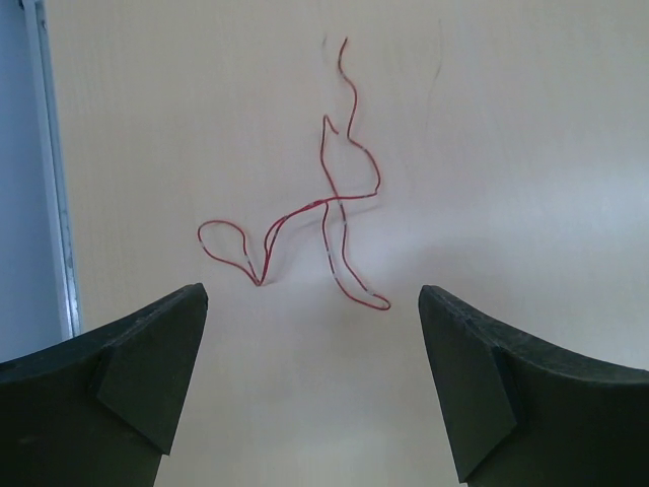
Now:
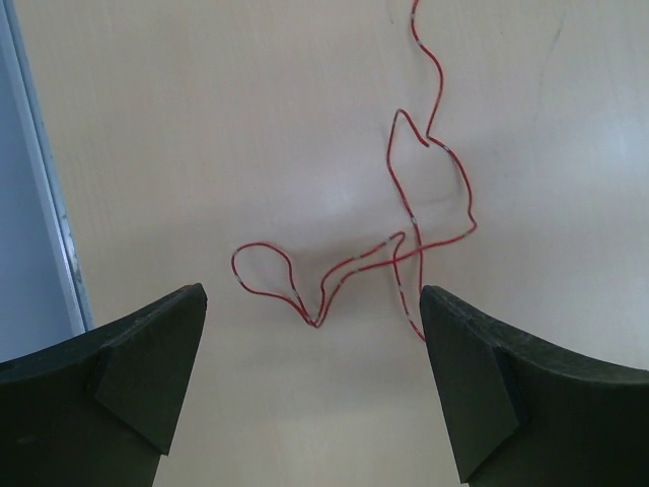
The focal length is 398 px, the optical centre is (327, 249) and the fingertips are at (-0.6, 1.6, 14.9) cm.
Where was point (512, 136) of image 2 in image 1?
[409, 139]
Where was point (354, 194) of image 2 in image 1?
[293, 177]
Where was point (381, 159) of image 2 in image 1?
[314, 152]
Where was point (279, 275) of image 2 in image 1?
[235, 246]
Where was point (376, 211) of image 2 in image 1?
[309, 187]
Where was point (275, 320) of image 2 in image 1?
[229, 281]
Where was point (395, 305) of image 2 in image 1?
[324, 264]
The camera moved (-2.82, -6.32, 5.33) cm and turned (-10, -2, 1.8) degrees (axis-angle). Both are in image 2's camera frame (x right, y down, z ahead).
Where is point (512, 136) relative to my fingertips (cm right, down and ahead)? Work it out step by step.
In image 1: (409, 139)
Lens distortion: small
Without the rotation = (409, 139) rotated by (10, 2, -1.8) degrees = (425, 55)
Parallax in x = 425 - 512 = -87 px
Pixels from centre = 425 - 327 = 98 px
Depth = (focal length · move right - pixels from centre · move ahead) / parallax = (398 · (-2.82) - 98 · 5.33) / (-87) = (-1122.36 - 522.34) / (-87) = -1644.7 / (-87) = 18.9 cm
Right of the camera = (x - centre x) · depth / focal length = (512 - 327) · 18.9 / 398 = 8.8 cm
Down from the camera = (y - centre y) · depth / focal length = (136 - 249) · 18.9 / 398 = -5.4 cm
Offset = (right, down, depth) - fingertips = (8.8, -5.4, 18.9) - (-0.6, 1.6, 14.9) = (9.4, -7.0, 4.0) cm
If I closed now, would that point be between the fingertips? no
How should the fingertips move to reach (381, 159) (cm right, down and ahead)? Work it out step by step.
In image 1: (314, 152)
Lens distortion: small
Without the rotation = (314, 152) rotated by (10, 2, -1.8) degrees = (323, 75)
Parallax in y = 75 - 159 = -84 px
Pixels from centre = 75 - 249 = -174 px
Depth = (focal length · move down - pixels from centre · move ahead) / parallax = (398 · (-6.32) - (-174) · 5.33) / (-84) = (-2515.36 - (-927.42)) / (-84) = -1587.94 / (-84) = 18.9 cm
Right of the camera = (x - centre x) · depth / focal length = (381 - 327) · 18.9 / 398 = 2.6 cm
Down from the camera = (y - centre y) · depth / focal length = (159 - 249) · 18.9 / 398 = -4.3 cm
Offset = (right, down, depth) - fingertips = (2.6, -4.3, 18.9) - (-0.6, 1.6, 14.9) = (3.2, -5.9, 4.0) cm
If I closed now, would that point be between the fingertips? no
